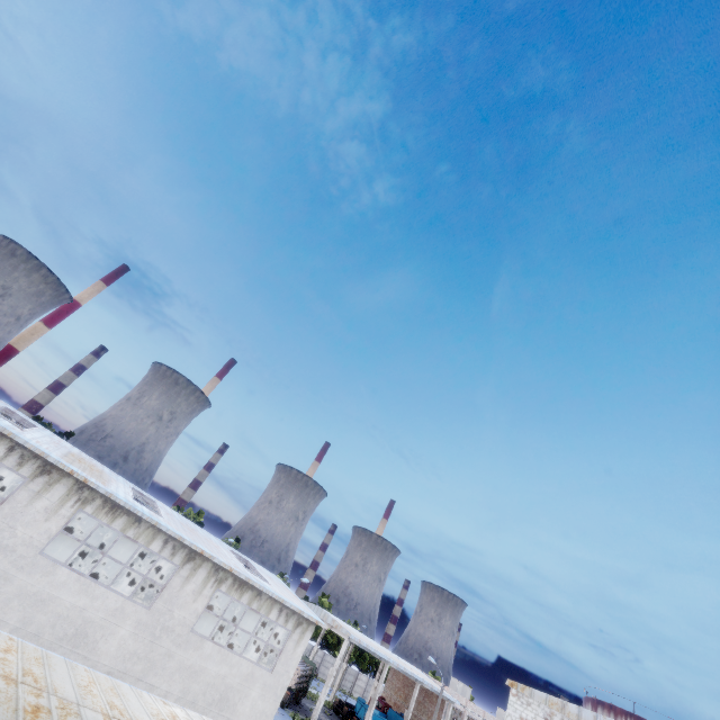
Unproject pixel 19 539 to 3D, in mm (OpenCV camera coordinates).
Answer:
(-14394, 7589, 15227)

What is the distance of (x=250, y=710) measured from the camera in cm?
1911

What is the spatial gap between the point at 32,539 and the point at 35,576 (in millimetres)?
1534

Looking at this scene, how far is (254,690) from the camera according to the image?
19422mm

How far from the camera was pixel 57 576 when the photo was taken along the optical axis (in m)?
15.7

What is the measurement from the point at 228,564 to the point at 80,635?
258 inches

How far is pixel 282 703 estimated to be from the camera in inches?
1404

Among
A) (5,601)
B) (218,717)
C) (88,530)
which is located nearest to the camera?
(5,601)

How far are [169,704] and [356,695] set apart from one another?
77.2 meters

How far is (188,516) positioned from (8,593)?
48.6 metres

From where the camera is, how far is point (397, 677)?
53.6 metres

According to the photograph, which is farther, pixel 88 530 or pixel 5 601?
pixel 88 530

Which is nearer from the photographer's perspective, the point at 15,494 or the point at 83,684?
the point at 83,684

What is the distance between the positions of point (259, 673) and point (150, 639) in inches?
253

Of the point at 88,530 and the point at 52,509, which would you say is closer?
the point at 52,509

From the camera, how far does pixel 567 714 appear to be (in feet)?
80.3

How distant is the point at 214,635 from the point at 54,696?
27304 mm

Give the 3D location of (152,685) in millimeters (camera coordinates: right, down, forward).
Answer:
(-9729, 15267, 16875)

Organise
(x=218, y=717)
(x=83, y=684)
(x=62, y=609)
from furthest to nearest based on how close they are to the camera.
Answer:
1. (x=218, y=717)
2. (x=62, y=609)
3. (x=83, y=684)

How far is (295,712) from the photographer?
117ft

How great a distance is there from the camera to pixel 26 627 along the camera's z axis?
48.7 ft

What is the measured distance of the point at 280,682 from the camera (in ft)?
66.5

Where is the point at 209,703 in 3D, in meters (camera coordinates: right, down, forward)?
(-7.55, 17.27, 18.09)
